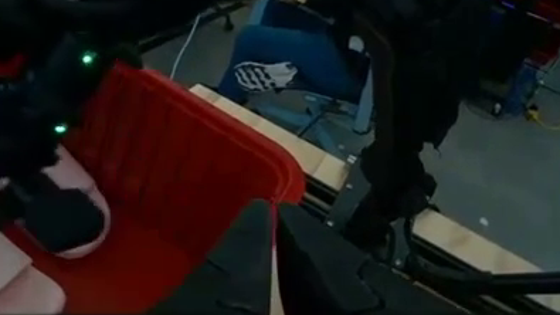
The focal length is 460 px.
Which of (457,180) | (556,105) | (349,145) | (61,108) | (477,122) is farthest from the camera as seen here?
(556,105)

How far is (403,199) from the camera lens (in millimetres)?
646

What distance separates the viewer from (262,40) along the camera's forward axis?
2023mm

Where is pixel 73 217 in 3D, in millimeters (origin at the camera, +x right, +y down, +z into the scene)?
(-149, 43, 316)

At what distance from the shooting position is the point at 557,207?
2911 mm

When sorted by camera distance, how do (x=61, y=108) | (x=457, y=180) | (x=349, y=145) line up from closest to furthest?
(x=61, y=108) < (x=349, y=145) < (x=457, y=180)

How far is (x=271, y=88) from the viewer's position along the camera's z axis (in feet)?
6.689

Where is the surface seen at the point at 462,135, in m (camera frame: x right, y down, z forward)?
(1.216, -0.150, 3.216)

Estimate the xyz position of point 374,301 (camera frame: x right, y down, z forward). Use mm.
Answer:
(12, 19, 63)

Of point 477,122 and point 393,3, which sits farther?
point 477,122

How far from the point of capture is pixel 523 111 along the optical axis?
3.841 m

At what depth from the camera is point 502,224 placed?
8.429ft

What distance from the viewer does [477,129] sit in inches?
131.78

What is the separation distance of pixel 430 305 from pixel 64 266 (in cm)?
49.9

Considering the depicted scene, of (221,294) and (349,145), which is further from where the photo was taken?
(349,145)

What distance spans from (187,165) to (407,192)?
1.016ft

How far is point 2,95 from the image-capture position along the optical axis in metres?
0.290

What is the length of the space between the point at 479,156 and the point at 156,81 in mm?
2944

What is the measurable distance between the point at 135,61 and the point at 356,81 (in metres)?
1.569

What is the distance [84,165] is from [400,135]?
388 millimetres

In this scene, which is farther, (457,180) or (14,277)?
(457,180)

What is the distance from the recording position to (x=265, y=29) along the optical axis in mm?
2023

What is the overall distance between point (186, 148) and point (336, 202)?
318mm
